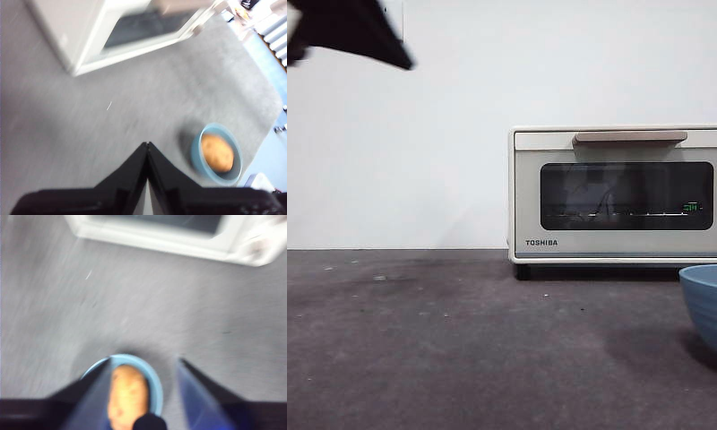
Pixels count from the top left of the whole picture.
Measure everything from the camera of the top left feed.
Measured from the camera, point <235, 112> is 0.60 m away.
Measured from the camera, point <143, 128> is 0.41 m away.
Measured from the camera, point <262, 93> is 0.72 m away.
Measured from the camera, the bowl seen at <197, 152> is 0.40 m away.
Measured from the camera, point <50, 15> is 0.33 m away.
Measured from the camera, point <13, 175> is 0.28 m away.
